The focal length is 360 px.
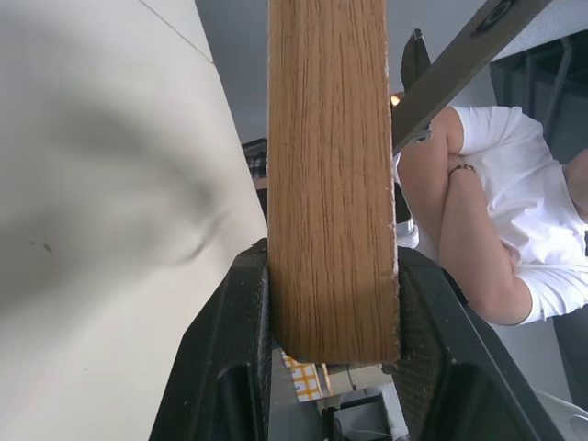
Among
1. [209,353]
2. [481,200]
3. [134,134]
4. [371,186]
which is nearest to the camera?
[209,353]

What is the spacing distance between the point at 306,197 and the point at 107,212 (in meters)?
0.17

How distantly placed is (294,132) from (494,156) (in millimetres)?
866

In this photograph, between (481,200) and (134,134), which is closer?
(134,134)

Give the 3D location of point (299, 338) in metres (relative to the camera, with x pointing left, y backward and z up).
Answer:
(-0.001, -0.078, -0.025)

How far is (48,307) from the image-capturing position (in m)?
0.15

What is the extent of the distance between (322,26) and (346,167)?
0.119 ft

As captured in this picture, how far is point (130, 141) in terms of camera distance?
259mm

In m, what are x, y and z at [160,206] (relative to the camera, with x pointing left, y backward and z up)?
(0.101, -0.273, 0.012)

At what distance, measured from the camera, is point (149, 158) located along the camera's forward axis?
0.914 ft

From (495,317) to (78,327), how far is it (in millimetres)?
746

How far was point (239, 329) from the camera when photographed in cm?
6.3

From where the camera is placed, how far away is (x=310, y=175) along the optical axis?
0.08 metres

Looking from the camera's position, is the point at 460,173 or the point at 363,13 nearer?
the point at 363,13

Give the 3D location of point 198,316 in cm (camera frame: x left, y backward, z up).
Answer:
(1.8, -6.7, -1.7)

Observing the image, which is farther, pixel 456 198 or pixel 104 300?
pixel 456 198

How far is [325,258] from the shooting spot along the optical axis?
0.08m

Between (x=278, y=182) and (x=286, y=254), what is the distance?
17mm

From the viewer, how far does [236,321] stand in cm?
6.5

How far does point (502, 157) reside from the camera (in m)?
0.81

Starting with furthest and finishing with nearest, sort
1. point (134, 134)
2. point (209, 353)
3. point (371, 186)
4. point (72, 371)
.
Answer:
point (134, 134)
point (72, 371)
point (371, 186)
point (209, 353)

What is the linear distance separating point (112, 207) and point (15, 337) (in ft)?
0.32

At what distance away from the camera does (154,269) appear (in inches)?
9.44
